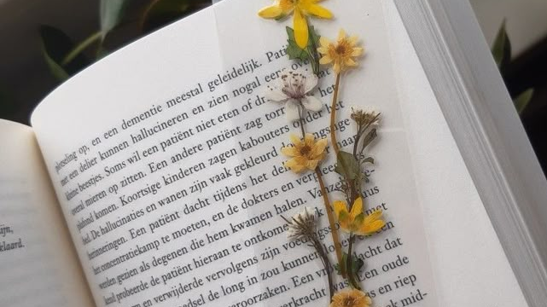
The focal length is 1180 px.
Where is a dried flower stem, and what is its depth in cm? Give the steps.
Position in the image: (329, 218)
Edge pixels: (319, 167), (333, 293)
Span in pixels = √((333 − 319)² + (293 − 167)²) = 127 px
True span ≈ 4.0 cm
Depth = focal length × true span ÷ span in pixels = 1180 × 4.0 ÷ 127 = 37.2 cm
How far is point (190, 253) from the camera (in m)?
0.39
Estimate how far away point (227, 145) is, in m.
0.39
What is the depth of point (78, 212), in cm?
41.4
